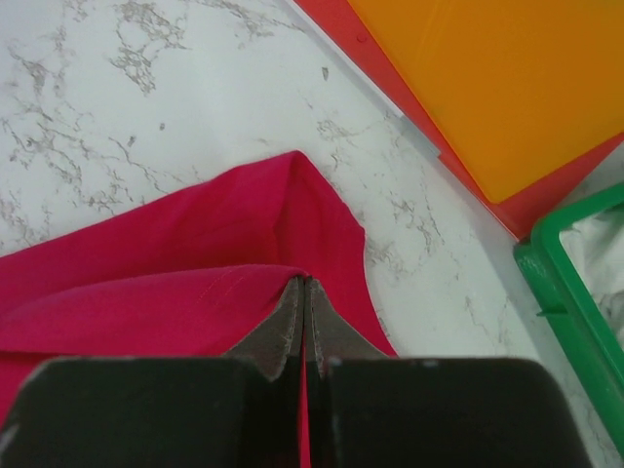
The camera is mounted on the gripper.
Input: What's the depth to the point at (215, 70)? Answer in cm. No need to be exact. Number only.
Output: 32
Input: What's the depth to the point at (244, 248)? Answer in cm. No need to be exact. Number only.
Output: 28
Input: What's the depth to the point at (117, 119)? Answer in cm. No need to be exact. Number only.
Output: 31
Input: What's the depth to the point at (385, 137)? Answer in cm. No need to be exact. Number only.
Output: 31
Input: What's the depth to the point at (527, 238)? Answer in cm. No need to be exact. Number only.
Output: 27
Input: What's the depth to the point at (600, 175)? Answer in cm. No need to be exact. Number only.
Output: 31
